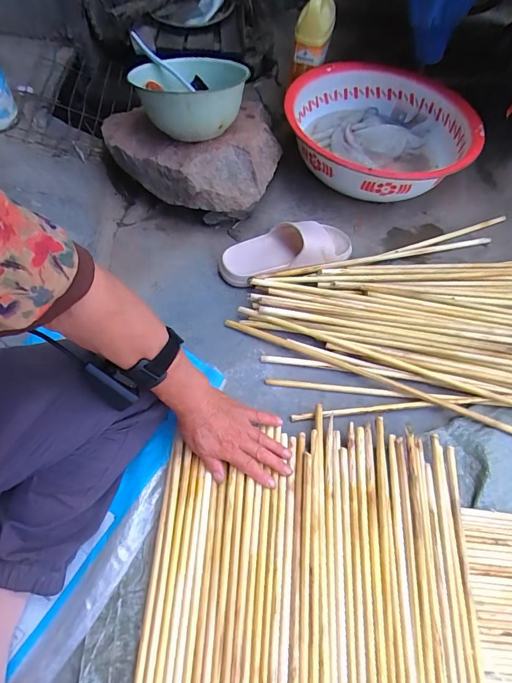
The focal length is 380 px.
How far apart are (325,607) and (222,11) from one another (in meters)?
1.255

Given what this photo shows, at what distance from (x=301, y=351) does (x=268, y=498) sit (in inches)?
9.05

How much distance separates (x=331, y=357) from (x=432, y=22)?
65.6 cm

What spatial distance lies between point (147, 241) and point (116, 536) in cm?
51.3

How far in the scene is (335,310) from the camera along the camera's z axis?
63.4 centimetres

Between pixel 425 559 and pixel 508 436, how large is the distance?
0.750 ft

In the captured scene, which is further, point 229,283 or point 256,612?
point 229,283

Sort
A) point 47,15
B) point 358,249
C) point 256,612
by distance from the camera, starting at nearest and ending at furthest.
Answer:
point 256,612, point 358,249, point 47,15

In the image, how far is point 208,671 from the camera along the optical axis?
1.339ft

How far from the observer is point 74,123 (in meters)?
0.844

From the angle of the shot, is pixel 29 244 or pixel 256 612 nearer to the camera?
pixel 29 244

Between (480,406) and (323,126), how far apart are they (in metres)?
0.701

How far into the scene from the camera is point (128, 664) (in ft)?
1.347

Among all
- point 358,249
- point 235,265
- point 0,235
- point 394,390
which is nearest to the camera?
point 0,235

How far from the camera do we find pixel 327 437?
53.1 centimetres

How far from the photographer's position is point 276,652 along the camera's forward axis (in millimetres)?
418

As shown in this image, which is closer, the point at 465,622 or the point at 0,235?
the point at 0,235

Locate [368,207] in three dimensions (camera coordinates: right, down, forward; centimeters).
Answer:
(23.3, -27.7, 79.3)

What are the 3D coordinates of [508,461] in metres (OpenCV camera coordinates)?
(0.358, 0.170, 0.544)

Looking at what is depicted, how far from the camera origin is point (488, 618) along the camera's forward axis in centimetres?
45.4

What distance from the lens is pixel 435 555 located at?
46.4cm

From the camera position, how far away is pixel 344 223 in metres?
0.776

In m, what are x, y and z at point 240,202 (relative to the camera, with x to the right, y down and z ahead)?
(-0.028, -0.254, 0.697)
